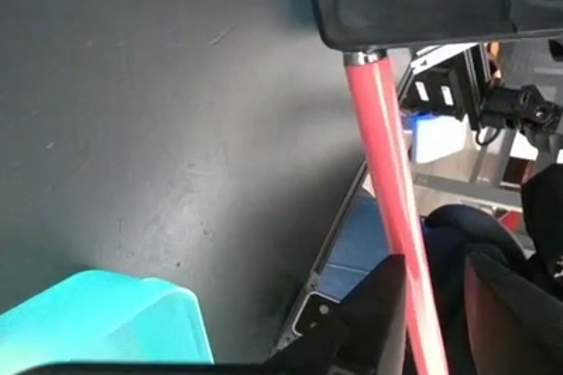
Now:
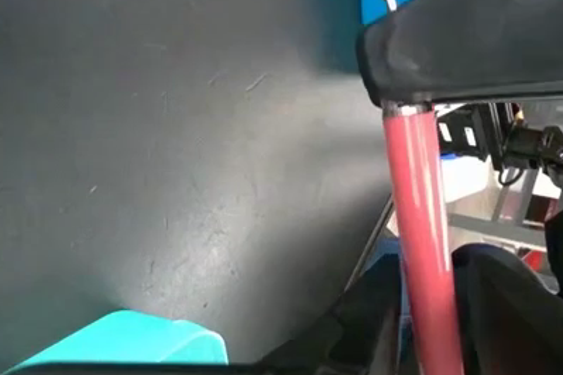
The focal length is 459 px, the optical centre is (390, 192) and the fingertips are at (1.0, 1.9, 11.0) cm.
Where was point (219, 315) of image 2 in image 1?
[192, 274]
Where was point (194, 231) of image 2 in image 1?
[162, 190]
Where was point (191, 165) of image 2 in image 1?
[156, 121]
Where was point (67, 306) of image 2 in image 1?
[33, 264]
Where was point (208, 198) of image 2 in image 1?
[175, 155]
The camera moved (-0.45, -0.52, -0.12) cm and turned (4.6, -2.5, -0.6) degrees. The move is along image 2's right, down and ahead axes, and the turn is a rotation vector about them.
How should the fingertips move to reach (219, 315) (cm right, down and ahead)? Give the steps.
Same point in image 1: (192, 274)
Lens distortion: small
Without the rotation = (192, 274) rotated by (-4.6, 2.5, 0.6) degrees = (211, 309)
Disparity in x = 211 - 219 = -8 px, too small to triangulate
Depth by eye ≈ 32.5 cm
Right of the camera = (x - centre x) * depth / focal length = (219 - 390) * 32.5 / 459 = -12.1 cm
Down from the camera = (y - centre y) * depth / focal length = (315 - 192) * 32.5 / 459 = 8.7 cm
From the fingertips = (right, down, depth) - fingertips = (-12.1, 8.7, 32.5) - (1.0, 1.9, 11.0) = (-13.1, 6.8, 21.5) cm
Would the fingertips close on that exact spot? no
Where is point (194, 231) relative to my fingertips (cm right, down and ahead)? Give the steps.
Same point in image 1: (162, 190)
Lens distortion: small
Without the rotation = (162, 190) rotated by (-4.6, 2.5, 0.6) degrees = (186, 224)
Disparity in x = 186 - 194 = -8 px, too small to triangulate
Depth by eye ≈ 29.1 cm
Right of the camera ≈ -12.6 cm
Down from the camera ≈ 2.5 cm
From the fingertips = (right, down, depth) - fingertips = (-12.6, 2.5, 29.1) - (1.0, 1.9, 11.0) = (-13.6, 0.6, 18.1) cm
Would the fingertips close on that exact spot? no
